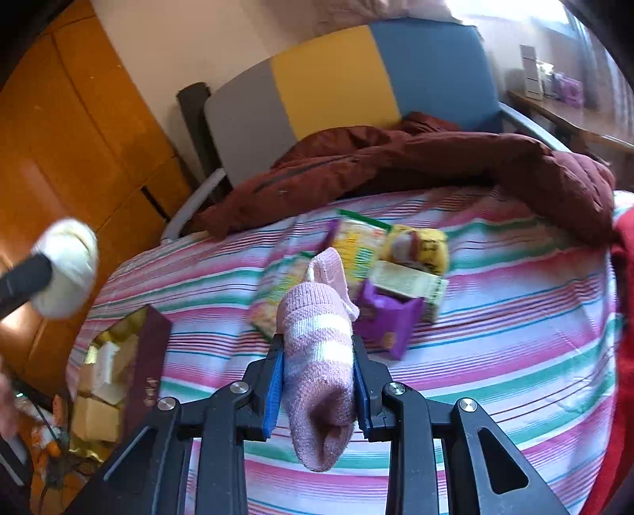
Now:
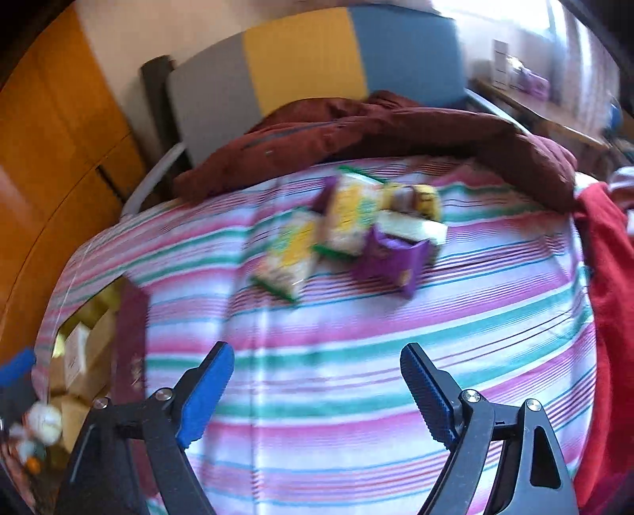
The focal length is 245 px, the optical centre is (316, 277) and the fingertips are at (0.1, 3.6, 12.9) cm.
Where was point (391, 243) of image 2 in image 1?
[379, 302]
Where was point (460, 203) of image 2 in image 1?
[476, 244]
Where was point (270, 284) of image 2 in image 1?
[265, 332]
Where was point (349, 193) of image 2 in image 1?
[347, 241]
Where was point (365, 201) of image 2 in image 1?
[363, 250]
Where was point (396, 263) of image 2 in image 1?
[384, 323]
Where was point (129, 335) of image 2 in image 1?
[149, 358]
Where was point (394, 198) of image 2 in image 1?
[394, 247]
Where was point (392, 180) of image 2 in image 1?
[403, 220]
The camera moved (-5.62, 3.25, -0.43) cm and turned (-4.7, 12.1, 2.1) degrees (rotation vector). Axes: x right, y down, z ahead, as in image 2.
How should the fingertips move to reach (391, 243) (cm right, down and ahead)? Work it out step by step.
In image 1: (379, 302)
Lens distortion: small
With the camera's turn undone = (379, 302) rotated by (4.7, -12.1, -2.1) degrees = (326, 280)
Parallax in x = 326 − 391 = -65 px
Pixels from centre = 326 − 316 = 10 px
Depth = (focal length × move right − pixels from centre × move ahead) / parallax = (245 × (-5.62) − 10 × (-0.43)) / (-65) = (-1376.9 − (-4.3)) / (-65) = -1372.6 / (-65) = 21.1 cm
Right of the camera ≈ 6.8 cm
Down from the camera ≈ -3.1 cm
From the fingertips = (right, down, depth) − fingertips = (6.8, -3.1, 21.1) − (0.1, 3.6, 12.9) = (6.7, -6.7, 8.2) cm
Would closing now pinch that exact spot? no
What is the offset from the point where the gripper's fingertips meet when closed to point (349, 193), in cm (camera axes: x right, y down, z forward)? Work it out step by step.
In image 1: (347, 241)
Lens distortion: small
With the camera's turn undone = (347, 241) rotated by (4.7, -12.1, -2.1) degrees = (293, 220)
Parallax in x = 293 − 349 = -56 px
Pixels from centre = 293 − 316 = -23 px
Depth = (focal length × move right − pixels from centre × move ahead) / parallax = (245 × (-5.62) − (-23) × (-0.43)) / (-56) = (-1376.9 − 9.89) / (-56) = -1386.79 / (-56) = 24.8 cm
Right of the camera ≈ 3.5 cm
Down from the camera ≈ -9.0 cm
From the fingertips = (right, down, depth) − fingertips = (3.5, -9.0, 24.8) − (0.1, 3.6, 12.9) = (3.4, -12.6, 11.9) cm
Would closing now pinch that exact spot? no
